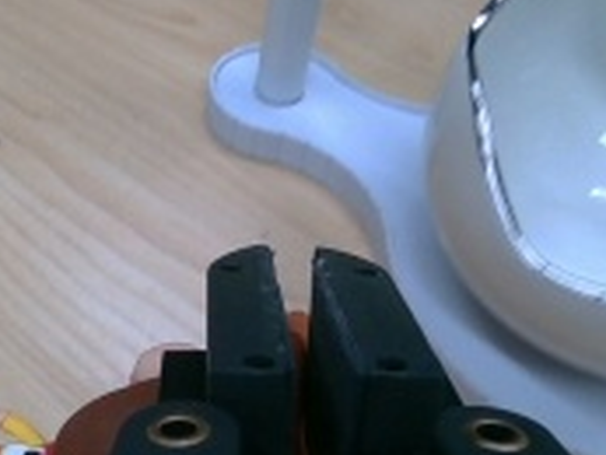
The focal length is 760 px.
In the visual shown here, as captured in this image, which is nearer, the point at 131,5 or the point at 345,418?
the point at 345,418

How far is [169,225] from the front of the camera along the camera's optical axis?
0.911 ft

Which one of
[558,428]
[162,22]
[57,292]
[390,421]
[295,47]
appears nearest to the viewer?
[390,421]

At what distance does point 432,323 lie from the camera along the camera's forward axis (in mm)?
248

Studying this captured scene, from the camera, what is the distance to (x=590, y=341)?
20.1cm

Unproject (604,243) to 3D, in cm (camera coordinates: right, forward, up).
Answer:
(10.2, 27.0, -0.6)

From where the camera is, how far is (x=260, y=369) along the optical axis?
7.9 cm

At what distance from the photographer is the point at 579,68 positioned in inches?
11.01

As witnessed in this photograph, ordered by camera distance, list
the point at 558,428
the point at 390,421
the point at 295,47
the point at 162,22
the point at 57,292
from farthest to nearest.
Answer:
1. the point at 162,22
2. the point at 295,47
3. the point at 57,292
4. the point at 558,428
5. the point at 390,421

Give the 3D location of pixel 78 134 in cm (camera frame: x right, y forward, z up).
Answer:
(-9.0, 30.2, 3.7)

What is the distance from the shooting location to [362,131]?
1.006ft

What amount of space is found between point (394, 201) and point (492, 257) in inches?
3.07

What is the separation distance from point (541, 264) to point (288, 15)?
0.138 meters

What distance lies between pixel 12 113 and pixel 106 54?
55 millimetres

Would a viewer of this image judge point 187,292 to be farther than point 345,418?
Yes

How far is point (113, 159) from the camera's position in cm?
29.6

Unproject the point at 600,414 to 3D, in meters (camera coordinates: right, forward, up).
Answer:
(0.089, 0.235, -0.057)

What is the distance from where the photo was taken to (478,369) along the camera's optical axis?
240mm

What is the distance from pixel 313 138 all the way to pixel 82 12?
138 mm

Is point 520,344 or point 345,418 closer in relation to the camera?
point 345,418

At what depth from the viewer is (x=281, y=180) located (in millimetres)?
301

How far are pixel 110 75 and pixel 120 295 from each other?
0.118 m

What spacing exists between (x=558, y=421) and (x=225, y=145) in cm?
16.1
